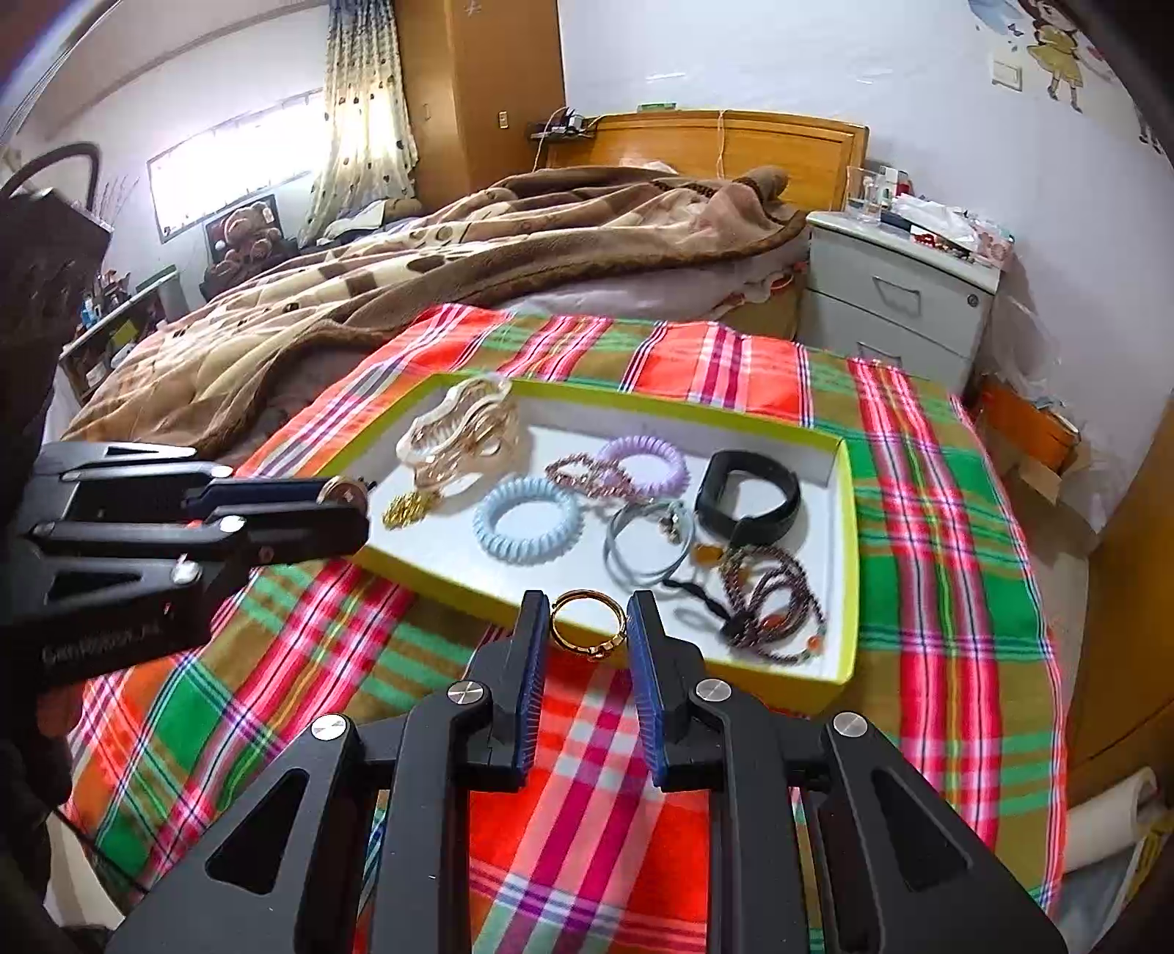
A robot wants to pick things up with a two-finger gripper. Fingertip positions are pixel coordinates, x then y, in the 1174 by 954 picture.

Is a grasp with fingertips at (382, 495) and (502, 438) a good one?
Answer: No

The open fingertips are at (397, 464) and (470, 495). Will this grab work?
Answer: Yes

